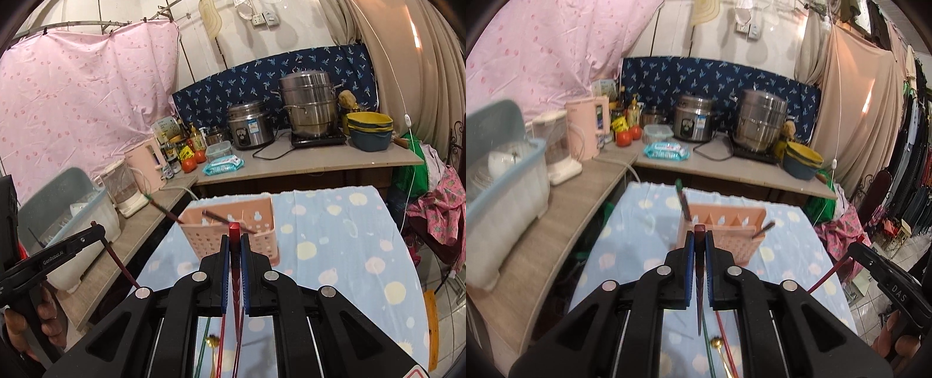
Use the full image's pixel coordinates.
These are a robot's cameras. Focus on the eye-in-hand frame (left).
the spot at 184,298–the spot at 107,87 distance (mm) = 1144
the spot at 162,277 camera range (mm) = 415
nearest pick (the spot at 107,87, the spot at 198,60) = spot at 107,87
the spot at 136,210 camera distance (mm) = 704
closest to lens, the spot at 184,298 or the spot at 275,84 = spot at 184,298
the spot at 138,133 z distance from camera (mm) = 986
